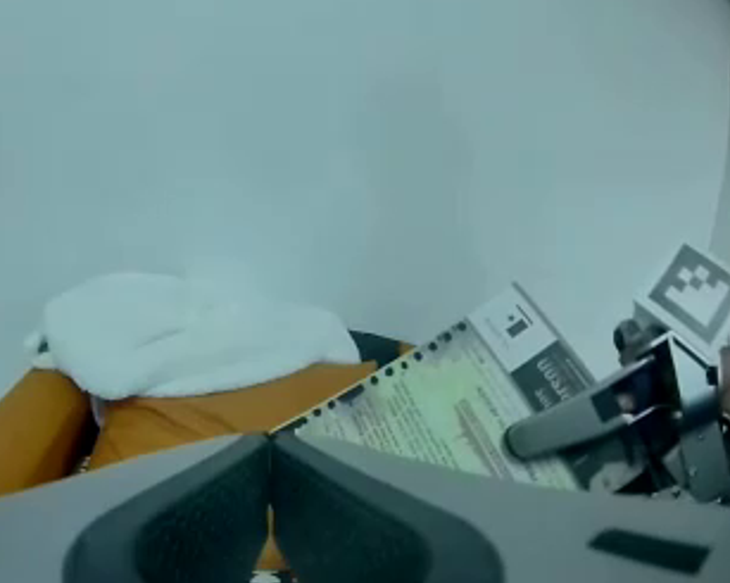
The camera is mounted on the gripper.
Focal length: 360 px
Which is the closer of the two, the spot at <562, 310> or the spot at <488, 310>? the spot at <488, 310>
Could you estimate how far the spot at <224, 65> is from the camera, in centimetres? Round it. 59 centimeters
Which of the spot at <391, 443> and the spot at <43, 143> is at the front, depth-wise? the spot at <391, 443>
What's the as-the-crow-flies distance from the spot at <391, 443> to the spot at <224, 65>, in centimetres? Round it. 70 centimeters
